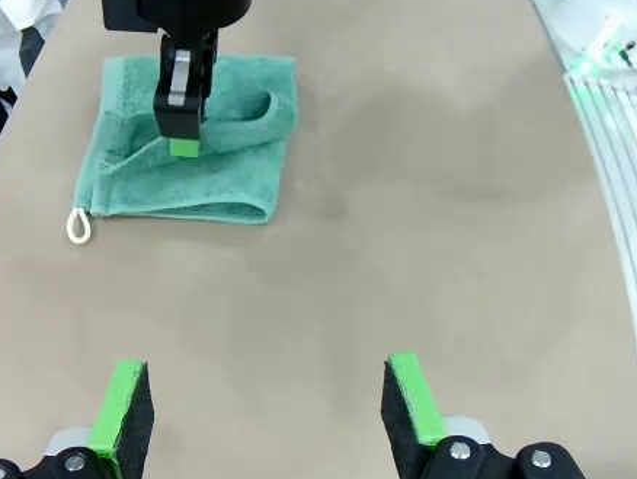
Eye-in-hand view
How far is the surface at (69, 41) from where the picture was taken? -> approx. 21 inches
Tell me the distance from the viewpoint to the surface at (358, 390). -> approx. 14 inches
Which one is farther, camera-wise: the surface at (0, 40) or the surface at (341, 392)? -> the surface at (0, 40)
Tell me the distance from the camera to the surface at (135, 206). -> approx. 16 inches
